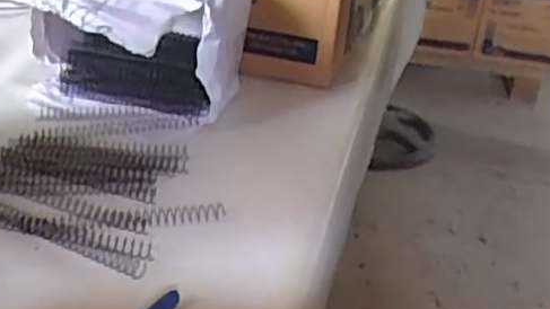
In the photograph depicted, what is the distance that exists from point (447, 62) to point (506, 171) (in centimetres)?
38.1

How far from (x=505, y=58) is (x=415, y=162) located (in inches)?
21.54

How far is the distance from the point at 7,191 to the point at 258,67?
288mm

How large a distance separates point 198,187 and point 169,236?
0.060m

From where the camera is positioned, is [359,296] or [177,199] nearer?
[177,199]

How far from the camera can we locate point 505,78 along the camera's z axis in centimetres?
237.8

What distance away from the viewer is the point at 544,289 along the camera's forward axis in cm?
182.6

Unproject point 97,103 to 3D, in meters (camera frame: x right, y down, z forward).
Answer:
(-0.166, -0.048, 0.696)

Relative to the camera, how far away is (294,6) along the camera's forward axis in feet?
2.403

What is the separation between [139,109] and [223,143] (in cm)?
9.3

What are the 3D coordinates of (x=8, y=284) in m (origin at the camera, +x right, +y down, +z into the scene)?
(-0.181, 0.089, 0.501)

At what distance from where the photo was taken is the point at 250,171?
622 millimetres

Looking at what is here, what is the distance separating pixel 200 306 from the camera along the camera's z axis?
49.5 cm

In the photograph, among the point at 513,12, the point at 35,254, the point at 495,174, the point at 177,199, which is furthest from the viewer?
the point at 513,12

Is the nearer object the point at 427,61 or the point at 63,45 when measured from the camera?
the point at 63,45

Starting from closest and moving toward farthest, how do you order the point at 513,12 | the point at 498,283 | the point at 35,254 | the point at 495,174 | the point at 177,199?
the point at 35,254 → the point at 177,199 → the point at 498,283 → the point at 495,174 → the point at 513,12

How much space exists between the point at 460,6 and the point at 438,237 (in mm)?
749

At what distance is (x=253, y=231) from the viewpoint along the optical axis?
0.564 metres

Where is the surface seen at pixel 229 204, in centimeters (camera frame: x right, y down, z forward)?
(-3.5, 3.9, 58.3)

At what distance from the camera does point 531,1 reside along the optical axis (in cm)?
234.3

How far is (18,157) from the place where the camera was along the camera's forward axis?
61.3cm

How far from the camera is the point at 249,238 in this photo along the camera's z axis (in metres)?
0.557

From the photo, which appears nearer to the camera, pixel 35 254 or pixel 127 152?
pixel 35 254
